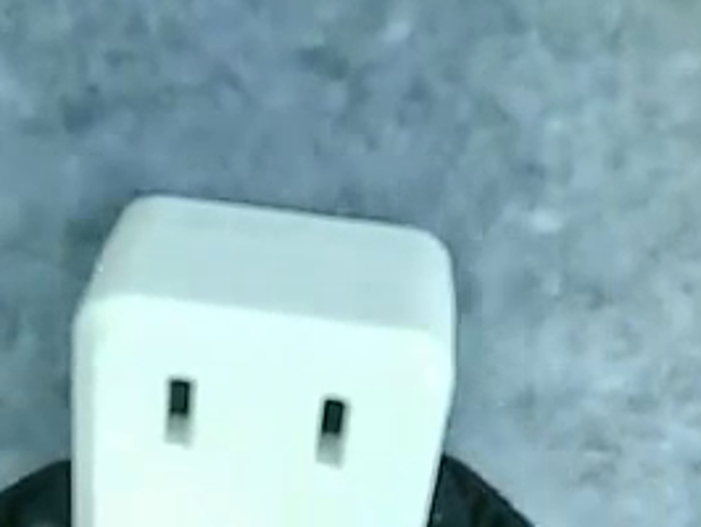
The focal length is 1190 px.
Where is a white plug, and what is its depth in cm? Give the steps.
Position in the image: (262, 354)
Endpoints: (75, 455), (431, 498)
Size in pixels = √((431 − 75)² + (498 − 455)²) = 359 px
Actual size ≈ 3.0 cm
Distance = focal length × actual size / size in pixels = 1190 × 3.0 / 359 = 9.9 cm
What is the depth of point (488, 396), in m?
0.115
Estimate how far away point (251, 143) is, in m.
0.102
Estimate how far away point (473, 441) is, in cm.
11.8
